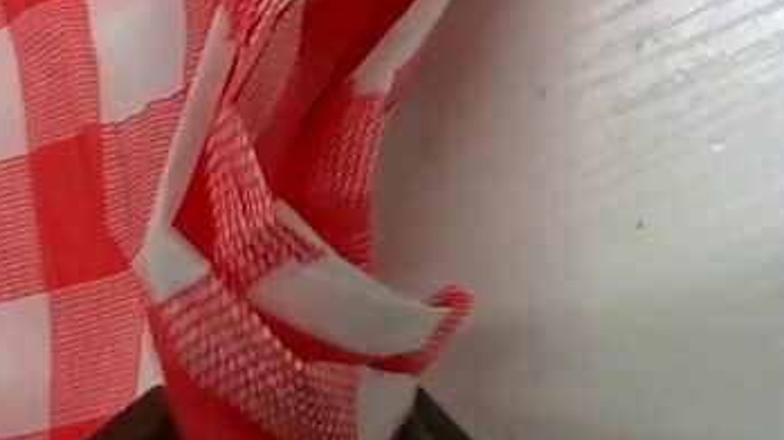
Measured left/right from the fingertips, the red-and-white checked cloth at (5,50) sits 64 millimeters left.
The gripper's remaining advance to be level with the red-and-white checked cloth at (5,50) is 87 millimeters.
